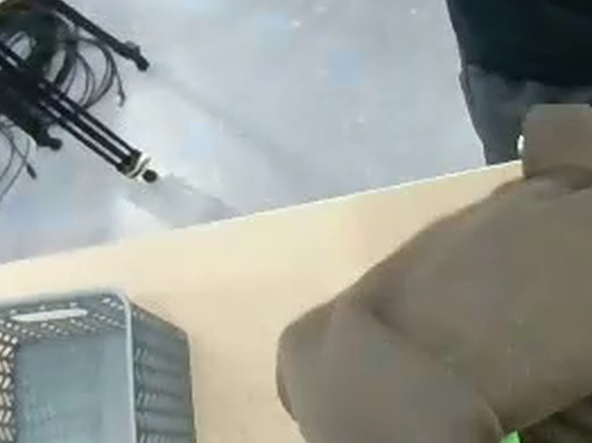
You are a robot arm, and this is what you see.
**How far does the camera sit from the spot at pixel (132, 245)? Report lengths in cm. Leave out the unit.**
81.8

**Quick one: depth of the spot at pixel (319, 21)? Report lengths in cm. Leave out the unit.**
184.8

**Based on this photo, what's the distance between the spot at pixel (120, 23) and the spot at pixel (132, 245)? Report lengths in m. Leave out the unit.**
1.354

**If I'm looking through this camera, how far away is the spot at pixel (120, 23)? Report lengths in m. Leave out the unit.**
2.033

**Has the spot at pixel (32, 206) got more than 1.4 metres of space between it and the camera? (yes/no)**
Yes

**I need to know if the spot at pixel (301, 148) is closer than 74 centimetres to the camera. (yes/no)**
No

